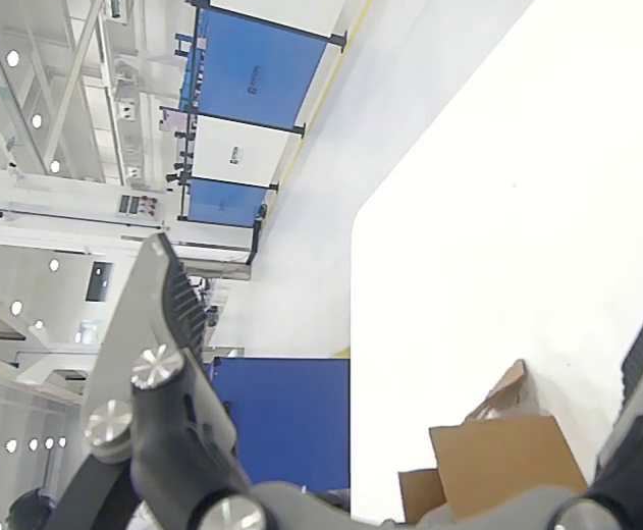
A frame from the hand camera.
Q: Which one's nearer, the spot at <550, 215> or the spot at <124, 53>?
A: The spot at <550, 215>.
Q: Any idea how far the spot at <329, 251> is from the spot at <317, 269>?
A: 34 cm.
Q: The spot at <290, 437> — depth?
A: 163 cm.
Q: Let me know the depth of the spot at <329, 251>.
A: 393 cm.
Q: What's the range from the camera to the spot at <317, 269>?
A: 422 cm.
Q: Depth of the spot at <593, 122> from the viewer?
A: 38 cm.
Q: For this image, is the spot at <581, 460> less than 26 cm away from the camera? (yes/no)
A: No.
Q: What's the 3D distance the spot at <290, 437> to the spot at <593, 122>?
A: 144 cm.
